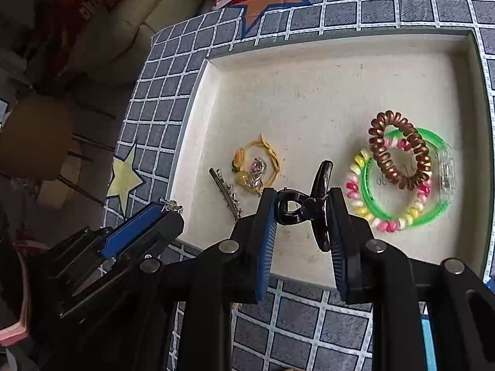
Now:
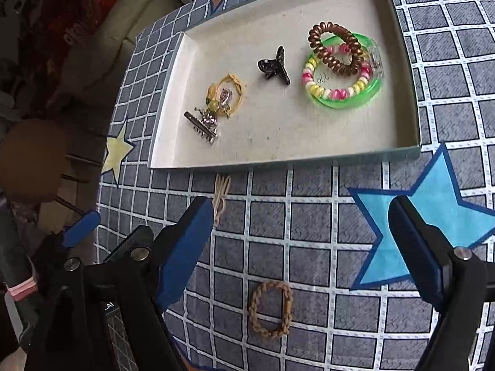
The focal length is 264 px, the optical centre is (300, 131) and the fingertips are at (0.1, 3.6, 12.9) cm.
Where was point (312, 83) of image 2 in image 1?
[359, 203]
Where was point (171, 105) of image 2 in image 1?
[190, 150]
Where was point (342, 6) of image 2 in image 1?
[415, 72]
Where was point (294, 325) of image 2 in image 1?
out of view
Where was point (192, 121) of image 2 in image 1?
[215, 183]
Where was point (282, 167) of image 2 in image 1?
[318, 287]
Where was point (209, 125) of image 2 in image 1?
[235, 201]
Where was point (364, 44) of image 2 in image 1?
[434, 146]
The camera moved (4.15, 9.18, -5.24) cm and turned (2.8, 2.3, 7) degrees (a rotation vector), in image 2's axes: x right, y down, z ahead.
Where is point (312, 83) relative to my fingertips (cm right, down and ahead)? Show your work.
In image 1: (359, 203)
Lens distortion: small
Without the rotation = (359, 203) rotated by (-2.8, -2.3, -7) degrees = (358, 209)
Parallax in y = 209 - 83 = 126 px
Pixels from centre = 209 - 131 = 78 px
Depth = (focal length * move down - pixels from centre * move ahead) / parallax = (264 * 9.18 - 78 * (-5.24)) / 126 = (2423.52 - (-408.72)) / 126 = 2832.24 / 126 = 22.5 cm
Right of the camera = (x - centre x) * depth / focal length = (312 - 300) * 22.5 / 264 = 1.0 cm
Down from the camera = (y - centre y) * depth / focal length = (83 - 131) * 22.5 / 264 = -4.1 cm
Offset = (right, down, depth) - fingertips = (1.0, -4.1, 22.5) - (0.1, 3.6, 12.9) = (0.9, -7.7, 9.6) cm
Between the fingers? no
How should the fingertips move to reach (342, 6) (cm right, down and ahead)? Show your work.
In image 1: (415, 72)
Lens distortion: too large to triangulate
Estimated depth: about 28.0 cm
Right of the camera: about 4.9 cm
Down from the camera: about -14.6 cm
Offset = (right, down, depth) - fingertips = (4.9, -14.6, 28.0) - (0.1, 3.6, 12.9) = (4.8, -18.2, 15.1) cm
Between the fingers? no
